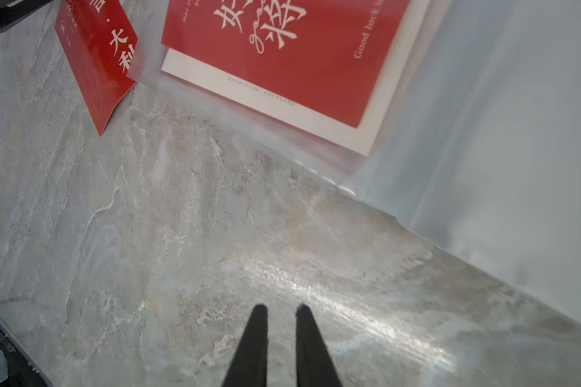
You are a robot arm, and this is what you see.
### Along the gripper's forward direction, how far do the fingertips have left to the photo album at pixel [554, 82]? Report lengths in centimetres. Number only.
5.1

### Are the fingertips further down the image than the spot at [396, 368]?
no

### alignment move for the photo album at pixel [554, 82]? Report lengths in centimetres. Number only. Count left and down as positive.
-10.6, -6.3

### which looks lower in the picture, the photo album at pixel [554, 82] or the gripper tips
the gripper tips

